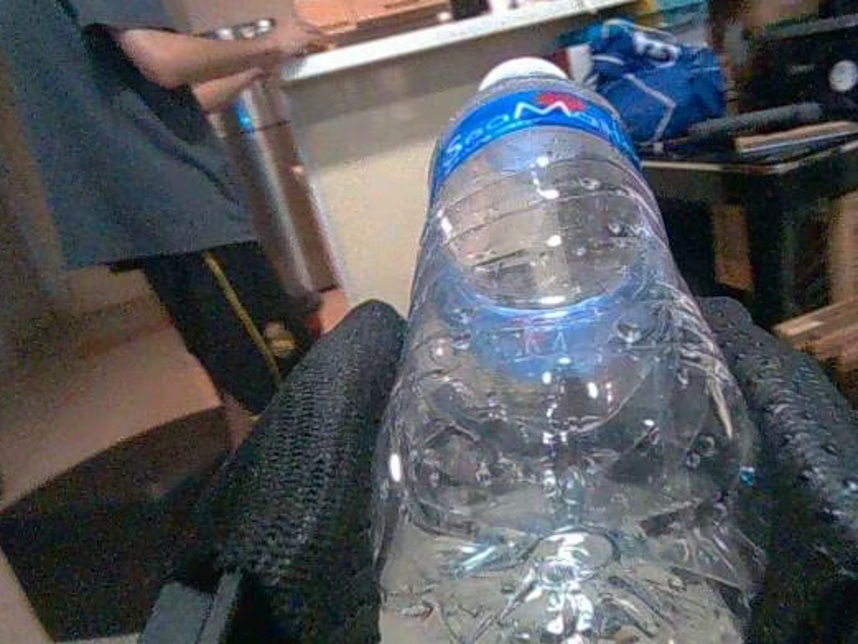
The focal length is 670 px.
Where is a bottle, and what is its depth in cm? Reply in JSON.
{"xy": [565, 448], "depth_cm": 7.0}
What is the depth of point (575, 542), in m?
0.068
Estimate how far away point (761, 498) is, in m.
0.068
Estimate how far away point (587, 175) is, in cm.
10.4
